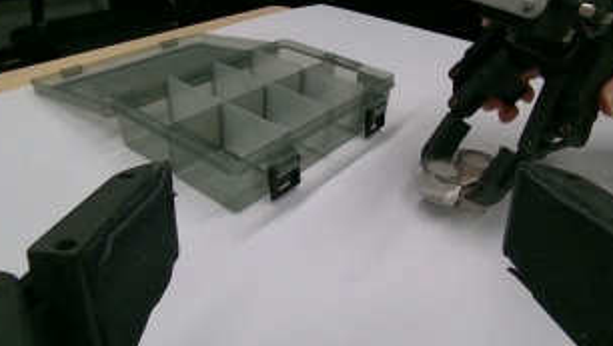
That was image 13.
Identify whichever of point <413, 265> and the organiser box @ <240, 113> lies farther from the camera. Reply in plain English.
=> Depth comparison of point <413, 265> and the organiser box @ <240, 113>: the farther is the organiser box @ <240, 113>.
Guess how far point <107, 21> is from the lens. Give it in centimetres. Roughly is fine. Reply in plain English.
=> Relative to the camera, point <107, 21> sits at a depth of 121 centimeters.
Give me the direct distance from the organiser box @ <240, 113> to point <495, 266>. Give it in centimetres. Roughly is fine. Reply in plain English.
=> The estimated distance from point <495, 266> to the organiser box @ <240, 113> is 19 centimeters.
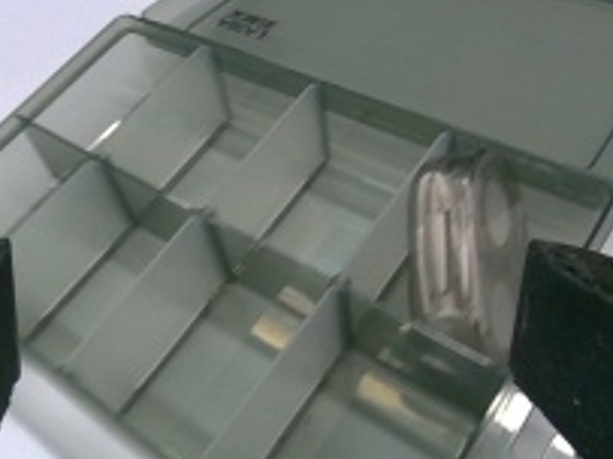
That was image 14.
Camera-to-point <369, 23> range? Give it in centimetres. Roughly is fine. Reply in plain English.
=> The distance from the camera to point <369, 23> is 30 centimeters.
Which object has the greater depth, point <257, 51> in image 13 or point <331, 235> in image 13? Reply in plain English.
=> Looking at point <257, 51> in image 13 and point <331, 235> in image 13, the one further back is point <257, 51> in image 13.
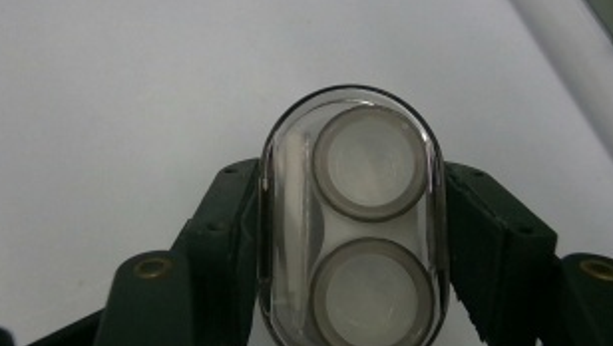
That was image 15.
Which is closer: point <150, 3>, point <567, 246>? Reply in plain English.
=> Between point <150, 3> and point <567, 246>, the one more in the foreground is point <567, 246>.
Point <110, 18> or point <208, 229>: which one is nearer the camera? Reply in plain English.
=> Comparing point <110, 18> and point <208, 229>, the smaller distance from the camera belongs to point <208, 229>.
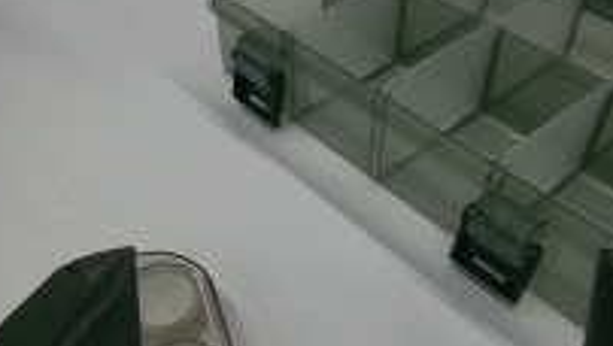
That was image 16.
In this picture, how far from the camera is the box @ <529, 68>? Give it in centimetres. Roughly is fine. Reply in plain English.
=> In camera coordinates, the box @ <529, 68> has a depth of 26 centimeters.
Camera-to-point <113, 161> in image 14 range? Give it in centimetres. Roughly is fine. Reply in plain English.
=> Point <113, 161> in image 14 lies at roughly 23 centimeters from the camera.
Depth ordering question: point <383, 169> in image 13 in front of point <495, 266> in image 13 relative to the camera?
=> no
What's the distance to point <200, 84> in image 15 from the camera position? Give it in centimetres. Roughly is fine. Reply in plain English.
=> The camera is separated from point <200, 84> in image 15 by 13 centimeters.
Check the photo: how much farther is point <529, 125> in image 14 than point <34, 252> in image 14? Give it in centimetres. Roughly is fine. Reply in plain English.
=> How much farther point <529, 125> in image 14 is than point <34, 252> in image 14 from the camera: 4 centimeters.
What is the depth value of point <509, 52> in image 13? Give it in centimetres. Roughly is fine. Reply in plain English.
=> The camera is separated from point <509, 52> in image 13 by 28 centimeters.
